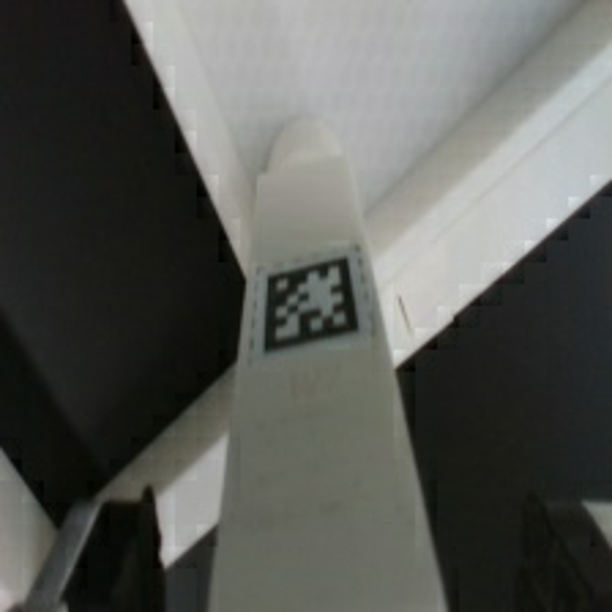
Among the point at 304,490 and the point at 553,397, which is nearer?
the point at 304,490

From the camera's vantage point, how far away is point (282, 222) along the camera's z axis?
0.401 ft

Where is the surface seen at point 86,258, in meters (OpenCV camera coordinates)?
(-0.096, -0.010, 0.185)

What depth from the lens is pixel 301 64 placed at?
0.165 m

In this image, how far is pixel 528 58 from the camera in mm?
164

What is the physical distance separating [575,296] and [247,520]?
0.187 m

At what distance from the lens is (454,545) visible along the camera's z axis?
0.240 meters

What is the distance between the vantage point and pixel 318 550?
2.48 inches

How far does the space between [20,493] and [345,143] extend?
18.5 centimetres

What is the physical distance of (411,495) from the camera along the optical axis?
0.066 metres

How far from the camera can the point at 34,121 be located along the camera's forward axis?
0.553ft

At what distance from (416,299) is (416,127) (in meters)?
0.040

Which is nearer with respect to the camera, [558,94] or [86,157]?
[558,94]

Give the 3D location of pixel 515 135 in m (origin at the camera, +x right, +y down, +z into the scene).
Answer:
(0.070, -0.032, 0.148)

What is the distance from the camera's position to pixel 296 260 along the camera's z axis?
0.358 ft

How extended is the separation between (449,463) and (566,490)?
6.7 cm

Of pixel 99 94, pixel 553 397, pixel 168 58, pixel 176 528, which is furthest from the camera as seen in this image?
pixel 553 397

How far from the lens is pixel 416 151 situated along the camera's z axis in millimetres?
176

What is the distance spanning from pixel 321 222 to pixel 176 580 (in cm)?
17.5

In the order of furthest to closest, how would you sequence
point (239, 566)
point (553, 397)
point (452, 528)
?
point (452, 528)
point (553, 397)
point (239, 566)

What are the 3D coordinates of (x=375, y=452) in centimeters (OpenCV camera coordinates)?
(1.1, 1.4, 7.1)

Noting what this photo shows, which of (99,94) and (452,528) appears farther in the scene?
(452,528)

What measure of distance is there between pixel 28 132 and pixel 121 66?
0.136ft
